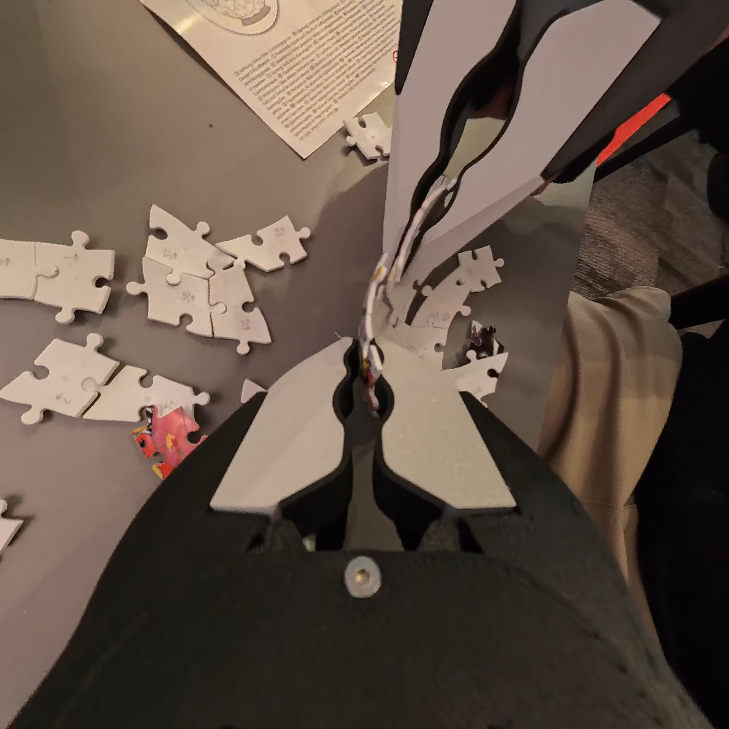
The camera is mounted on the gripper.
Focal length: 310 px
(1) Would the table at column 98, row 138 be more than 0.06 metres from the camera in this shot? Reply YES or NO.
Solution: YES
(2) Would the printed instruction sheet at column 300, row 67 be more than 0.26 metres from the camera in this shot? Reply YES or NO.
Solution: NO
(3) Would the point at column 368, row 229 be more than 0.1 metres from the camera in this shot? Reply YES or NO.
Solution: YES
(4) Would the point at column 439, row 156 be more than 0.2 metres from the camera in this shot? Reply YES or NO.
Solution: NO
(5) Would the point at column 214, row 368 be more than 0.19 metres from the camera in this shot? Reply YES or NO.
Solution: NO
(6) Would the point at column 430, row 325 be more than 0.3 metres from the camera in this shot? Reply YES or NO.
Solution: NO
